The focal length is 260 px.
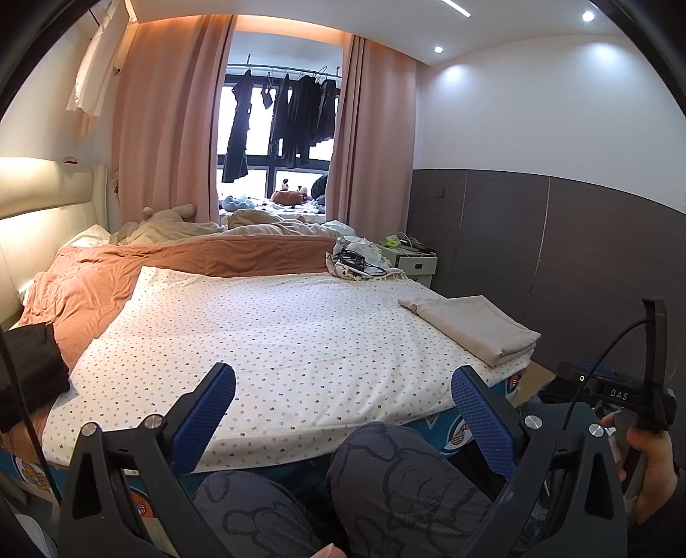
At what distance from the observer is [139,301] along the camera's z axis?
72.5 centimetres

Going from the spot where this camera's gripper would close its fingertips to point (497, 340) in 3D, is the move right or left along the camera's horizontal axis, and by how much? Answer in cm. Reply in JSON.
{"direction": "right", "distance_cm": 39.4}

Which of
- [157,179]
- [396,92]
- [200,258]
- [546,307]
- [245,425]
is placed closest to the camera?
[245,425]

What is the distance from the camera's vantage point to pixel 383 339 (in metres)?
0.636

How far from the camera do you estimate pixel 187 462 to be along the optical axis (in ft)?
0.201

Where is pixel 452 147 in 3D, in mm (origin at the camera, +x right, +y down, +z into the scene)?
(886, -1139, 1734)

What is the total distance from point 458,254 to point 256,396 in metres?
1.785

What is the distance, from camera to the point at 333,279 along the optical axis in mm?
1122

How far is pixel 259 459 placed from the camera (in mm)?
324

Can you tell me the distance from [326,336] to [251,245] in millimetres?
706

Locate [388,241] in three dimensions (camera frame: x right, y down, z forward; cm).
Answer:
(36.7, -38.1, 200.5)

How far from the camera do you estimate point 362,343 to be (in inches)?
24.14

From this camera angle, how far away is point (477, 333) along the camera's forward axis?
23.85 inches

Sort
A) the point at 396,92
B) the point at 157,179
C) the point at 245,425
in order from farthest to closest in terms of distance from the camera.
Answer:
the point at 396,92 → the point at 157,179 → the point at 245,425

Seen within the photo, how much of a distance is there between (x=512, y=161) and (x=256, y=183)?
2378mm

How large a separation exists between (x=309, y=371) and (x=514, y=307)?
1.465m

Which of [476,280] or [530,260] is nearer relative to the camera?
[530,260]

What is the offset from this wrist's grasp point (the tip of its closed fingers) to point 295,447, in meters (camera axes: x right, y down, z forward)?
(-0.070, 0.204, 0.213)

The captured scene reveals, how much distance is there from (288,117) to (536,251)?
2295mm

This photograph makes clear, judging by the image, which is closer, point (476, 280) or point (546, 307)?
point (546, 307)

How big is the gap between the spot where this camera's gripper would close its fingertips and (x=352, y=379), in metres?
0.371

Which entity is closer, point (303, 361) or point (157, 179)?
point (303, 361)

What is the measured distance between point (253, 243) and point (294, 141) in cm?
151.9

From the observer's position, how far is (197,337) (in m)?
0.576

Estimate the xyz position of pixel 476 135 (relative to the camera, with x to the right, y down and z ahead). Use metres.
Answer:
(1.005, -1.148, 1.506)

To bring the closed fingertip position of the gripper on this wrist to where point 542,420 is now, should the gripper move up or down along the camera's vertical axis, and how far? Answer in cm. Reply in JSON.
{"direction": "down", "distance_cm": 2.1}

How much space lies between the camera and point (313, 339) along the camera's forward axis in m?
0.614
